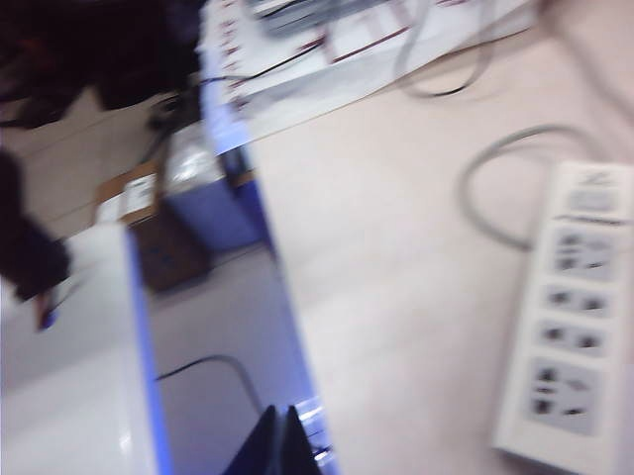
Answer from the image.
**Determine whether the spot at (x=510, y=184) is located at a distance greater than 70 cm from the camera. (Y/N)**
N

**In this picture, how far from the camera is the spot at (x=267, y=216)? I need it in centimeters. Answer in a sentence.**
Measured from the camera, the spot at (x=267, y=216) is 43.6 cm away.

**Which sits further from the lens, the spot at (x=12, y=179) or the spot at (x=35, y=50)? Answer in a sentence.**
Between the spot at (x=35, y=50) and the spot at (x=12, y=179), the greater distance from the camera belongs to the spot at (x=12, y=179).

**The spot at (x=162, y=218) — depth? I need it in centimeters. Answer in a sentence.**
The spot at (x=162, y=218) lies at roughly 126.7 cm from the camera.

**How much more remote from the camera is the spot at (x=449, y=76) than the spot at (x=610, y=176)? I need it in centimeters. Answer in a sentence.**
The spot at (x=449, y=76) is more remote from the camera than the spot at (x=610, y=176) by 17.7 cm.

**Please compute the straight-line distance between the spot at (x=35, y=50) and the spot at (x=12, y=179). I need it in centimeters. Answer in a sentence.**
Measured in 3D, the distance from the spot at (x=35, y=50) to the spot at (x=12, y=179) is 16.9 cm.

